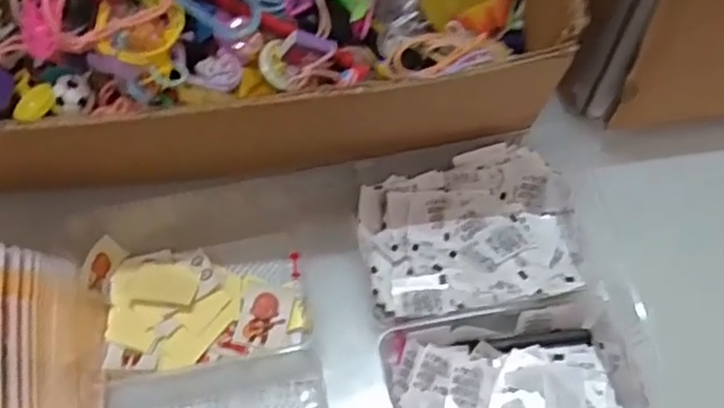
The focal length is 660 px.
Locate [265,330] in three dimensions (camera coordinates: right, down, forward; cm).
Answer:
(-5.8, 7.6, 39.7)

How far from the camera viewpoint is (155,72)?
31.9cm

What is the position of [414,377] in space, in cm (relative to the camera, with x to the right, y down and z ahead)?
(2.9, 9.6, 36.4)

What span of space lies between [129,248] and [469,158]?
0.220 metres

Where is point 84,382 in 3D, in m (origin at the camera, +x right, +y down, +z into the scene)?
(-0.160, 0.103, 0.381)

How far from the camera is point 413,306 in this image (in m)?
0.379

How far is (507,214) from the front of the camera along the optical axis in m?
0.413

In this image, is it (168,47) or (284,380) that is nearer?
(168,47)

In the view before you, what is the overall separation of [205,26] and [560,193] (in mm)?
231

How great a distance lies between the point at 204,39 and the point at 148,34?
44 millimetres

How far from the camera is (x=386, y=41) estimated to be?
0.387 meters

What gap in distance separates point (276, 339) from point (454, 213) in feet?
0.435

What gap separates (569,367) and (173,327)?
231mm

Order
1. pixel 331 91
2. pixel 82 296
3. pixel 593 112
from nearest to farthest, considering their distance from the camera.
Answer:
pixel 331 91
pixel 82 296
pixel 593 112

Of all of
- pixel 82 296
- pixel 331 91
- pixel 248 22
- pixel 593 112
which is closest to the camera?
pixel 331 91

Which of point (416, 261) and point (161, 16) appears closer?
point (161, 16)

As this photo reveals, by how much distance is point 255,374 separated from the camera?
38.8 centimetres

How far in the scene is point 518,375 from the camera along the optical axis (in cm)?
37.3

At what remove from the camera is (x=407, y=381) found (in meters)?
0.361

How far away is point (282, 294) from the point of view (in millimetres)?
406

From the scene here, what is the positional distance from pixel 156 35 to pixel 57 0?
0.046m

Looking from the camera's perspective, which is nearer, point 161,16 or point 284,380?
point 161,16

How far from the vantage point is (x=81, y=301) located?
1.310 ft
